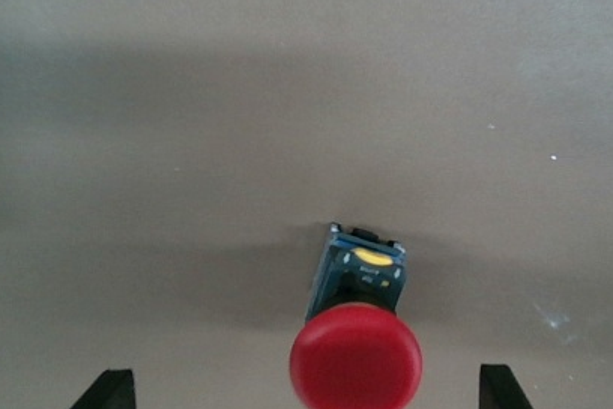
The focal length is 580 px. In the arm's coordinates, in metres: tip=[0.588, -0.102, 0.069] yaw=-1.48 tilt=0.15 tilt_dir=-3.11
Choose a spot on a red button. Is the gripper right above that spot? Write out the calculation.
Red button: at (358, 357)
Going straight down, the gripper lands at: (311, 371)
Offset right in the image ≈ 0.013 m
Offset up in the image ≈ 0.004 m
Image right, in the arm's axes = (cos(yaw), sin(yaw)) = (cos(-1.48), sin(-1.48)) = (0.091, -0.996)
Image up, in the arm's axes = (-sin(yaw), cos(yaw)) = (0.996, 0.091)
Move = offset right × image right + offset up × image up = 0.013 × (0.091, -0.996) + 0.004 × (0.996, 0.091) = (0.005, -0.013) m
Goal = tip + move = (0.588, -0.102) + (0.005, -0.013) = (0.593, -0.115) m
Distance to move = √(0.005² + (-0.013)²) = 0.014 m
Lined up (within 0.02 m)? 0.014 < 0.02, so yes
